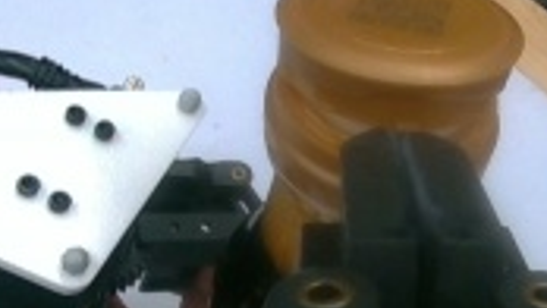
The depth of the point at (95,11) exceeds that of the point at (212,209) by twenty-five centimetres.
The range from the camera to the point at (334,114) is ten centimetres.
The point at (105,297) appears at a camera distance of nineteen centimetres.
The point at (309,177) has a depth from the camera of ten centimetres.
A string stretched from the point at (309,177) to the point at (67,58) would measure thirty-seven centimetres.
